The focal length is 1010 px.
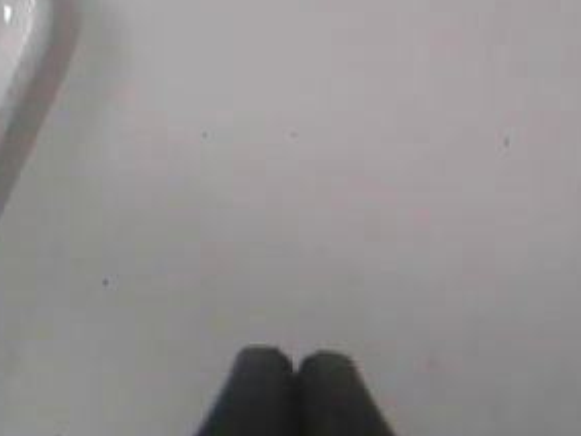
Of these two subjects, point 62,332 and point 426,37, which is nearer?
point 62,332

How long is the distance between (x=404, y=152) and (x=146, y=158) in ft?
0.282

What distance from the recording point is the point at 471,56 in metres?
0.353

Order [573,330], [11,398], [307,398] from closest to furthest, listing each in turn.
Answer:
[307,398], [11,398], [573,330]

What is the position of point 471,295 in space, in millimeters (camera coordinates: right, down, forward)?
(58, 25, 327)

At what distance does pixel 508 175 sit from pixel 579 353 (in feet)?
0.205

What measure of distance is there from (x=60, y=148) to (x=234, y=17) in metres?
0.075

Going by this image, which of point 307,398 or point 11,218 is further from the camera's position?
point 11,218

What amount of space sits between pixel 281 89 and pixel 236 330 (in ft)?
0.275

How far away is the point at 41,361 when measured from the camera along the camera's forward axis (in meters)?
0.305

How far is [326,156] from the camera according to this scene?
33.5cm

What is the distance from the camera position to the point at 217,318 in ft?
1.032

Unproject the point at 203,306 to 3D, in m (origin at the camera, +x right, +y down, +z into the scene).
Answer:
(-0.027, 0.027, 0.315)

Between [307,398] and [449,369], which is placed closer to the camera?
[307,398]

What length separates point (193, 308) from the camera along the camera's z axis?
1.032 ft

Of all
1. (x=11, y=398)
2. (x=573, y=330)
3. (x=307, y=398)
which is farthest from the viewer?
(x=573, y=330)

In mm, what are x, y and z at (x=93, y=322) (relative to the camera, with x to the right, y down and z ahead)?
(-60, 32, 310)

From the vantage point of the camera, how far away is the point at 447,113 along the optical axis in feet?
1.131

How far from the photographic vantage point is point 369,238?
1.076ft

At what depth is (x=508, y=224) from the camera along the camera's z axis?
33.6 cm

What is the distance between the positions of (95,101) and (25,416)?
0.102m

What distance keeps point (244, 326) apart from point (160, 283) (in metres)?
0.029

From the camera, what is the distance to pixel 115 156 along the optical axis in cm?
32.6
